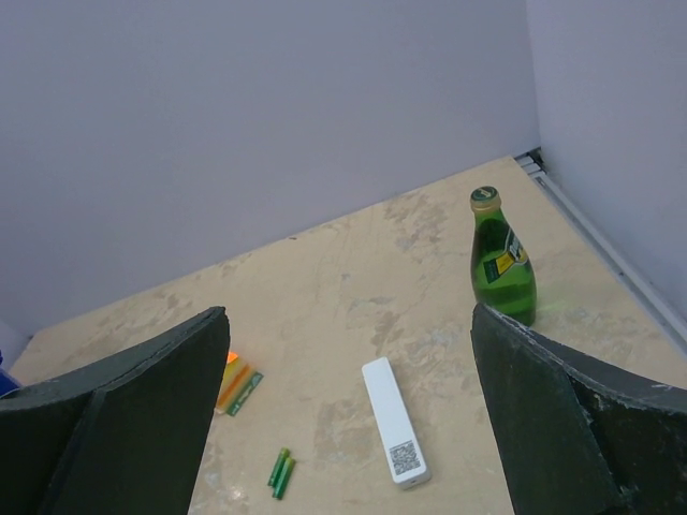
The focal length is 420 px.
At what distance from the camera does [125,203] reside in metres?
0.780

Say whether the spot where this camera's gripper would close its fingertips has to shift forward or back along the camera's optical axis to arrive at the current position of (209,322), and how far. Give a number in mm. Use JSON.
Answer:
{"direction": "back", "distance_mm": 19}

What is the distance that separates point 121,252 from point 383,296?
564 mm

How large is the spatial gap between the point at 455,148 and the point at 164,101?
1.629ft

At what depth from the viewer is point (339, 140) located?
0.732m

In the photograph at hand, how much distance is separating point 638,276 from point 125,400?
58.6 centimetres

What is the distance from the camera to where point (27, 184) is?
2.441 ft

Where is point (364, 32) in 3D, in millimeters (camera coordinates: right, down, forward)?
(19, -347, 629)

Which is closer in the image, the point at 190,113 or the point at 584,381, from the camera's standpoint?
the point at 584,381

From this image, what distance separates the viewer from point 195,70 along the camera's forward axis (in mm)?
646

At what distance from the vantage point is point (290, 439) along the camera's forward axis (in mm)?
504

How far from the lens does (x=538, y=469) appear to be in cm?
9.5

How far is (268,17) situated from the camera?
23.95 inches

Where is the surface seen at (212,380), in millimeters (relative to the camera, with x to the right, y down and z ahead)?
(-44, 36, 131)

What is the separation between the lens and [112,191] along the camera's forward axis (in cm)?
76.4

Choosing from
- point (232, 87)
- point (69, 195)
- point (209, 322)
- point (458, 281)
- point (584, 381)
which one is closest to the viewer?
point (584, 381)

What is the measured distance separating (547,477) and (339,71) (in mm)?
672

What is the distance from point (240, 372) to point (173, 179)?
0.388 meters

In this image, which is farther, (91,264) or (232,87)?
(91,264)

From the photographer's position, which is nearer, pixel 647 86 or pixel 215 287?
pixel 647 86

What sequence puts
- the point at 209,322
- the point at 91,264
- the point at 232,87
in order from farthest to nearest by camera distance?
the point at 91,264 > the point at 232,87 > the point at 209,322

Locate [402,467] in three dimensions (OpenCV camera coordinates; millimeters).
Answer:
(49, 198, 409)

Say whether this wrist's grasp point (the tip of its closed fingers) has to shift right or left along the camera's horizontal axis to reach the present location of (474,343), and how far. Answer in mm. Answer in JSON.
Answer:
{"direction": "right", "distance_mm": 43}

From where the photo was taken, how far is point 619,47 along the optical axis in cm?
44.0

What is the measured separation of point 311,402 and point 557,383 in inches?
18.86

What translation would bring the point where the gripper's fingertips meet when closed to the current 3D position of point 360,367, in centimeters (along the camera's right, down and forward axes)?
(1.2, 11.5, 39.4)

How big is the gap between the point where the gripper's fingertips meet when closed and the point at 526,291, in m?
0.355
